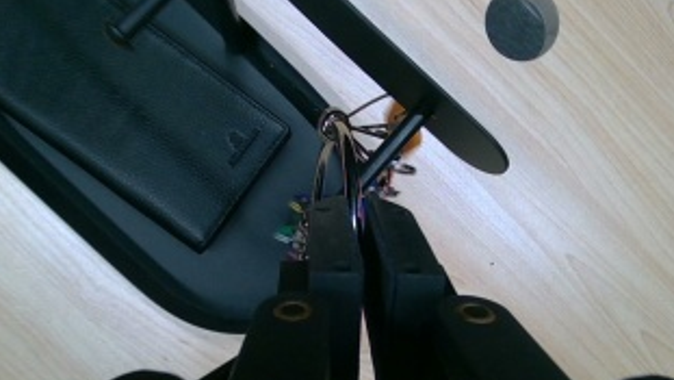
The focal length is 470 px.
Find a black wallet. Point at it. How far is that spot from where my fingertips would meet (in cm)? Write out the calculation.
Where the fingertips would meet: pixel (355, 248), depth ≈ 11.2 cm
Black wallet: pixel (161, 129), depth ≈ 27.6 cm
Forward = object depth - fingertip depth = 27.6 - 11.2 = 16.4 cm
Right of the fingertips ≈ -10.0 cm
Down from the fingertips ≈ -6.0 cm
Total distance = sqrt(forward^2 + right^2 + down^2) = sqrt(16.4^2 + (-10.0)^2 + (-6.0)^2) = 20.1 cm
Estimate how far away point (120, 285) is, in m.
0.300
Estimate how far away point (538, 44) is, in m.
0.308
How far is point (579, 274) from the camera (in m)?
0.318
